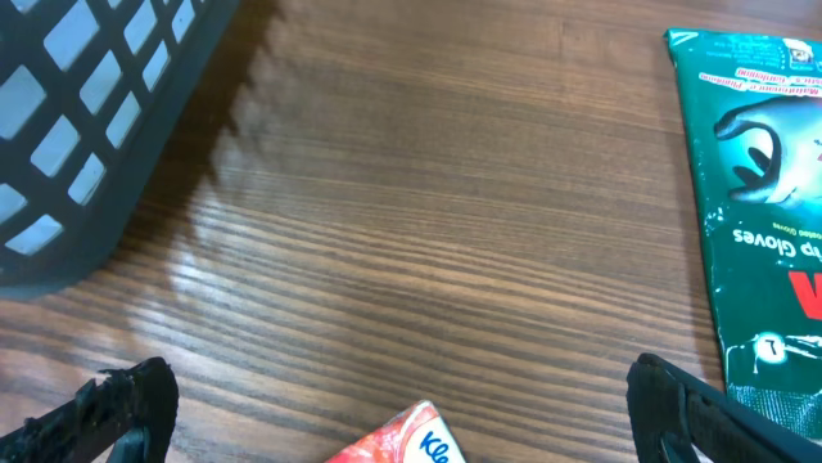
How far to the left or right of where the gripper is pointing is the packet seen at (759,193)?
0.215 m right
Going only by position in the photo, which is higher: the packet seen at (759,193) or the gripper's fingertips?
the packet seen at (759,193)
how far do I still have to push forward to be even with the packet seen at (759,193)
0.169 m
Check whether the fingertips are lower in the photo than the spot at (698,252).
yes
